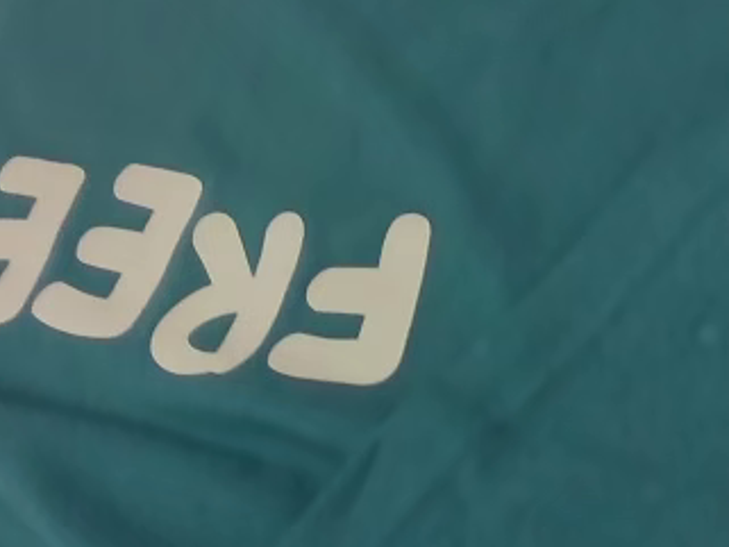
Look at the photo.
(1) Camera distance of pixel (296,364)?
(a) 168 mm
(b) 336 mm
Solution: (b) 336 mm
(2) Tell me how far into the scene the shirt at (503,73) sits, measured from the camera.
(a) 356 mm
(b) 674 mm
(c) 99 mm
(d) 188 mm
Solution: (a) 356 mm
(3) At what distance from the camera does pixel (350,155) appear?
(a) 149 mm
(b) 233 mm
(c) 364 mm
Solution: (c) 364 mm
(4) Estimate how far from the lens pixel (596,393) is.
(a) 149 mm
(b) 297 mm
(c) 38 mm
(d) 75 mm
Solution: (b) 297 mm
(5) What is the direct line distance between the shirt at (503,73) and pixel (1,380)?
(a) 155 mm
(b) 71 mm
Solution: (a) 155 mm
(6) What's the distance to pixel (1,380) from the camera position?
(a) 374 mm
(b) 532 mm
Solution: (a) 374 mm
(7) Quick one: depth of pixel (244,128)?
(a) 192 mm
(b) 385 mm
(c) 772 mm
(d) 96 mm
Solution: (b) 385 mm
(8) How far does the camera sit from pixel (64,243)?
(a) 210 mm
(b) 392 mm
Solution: (b) 392 mm
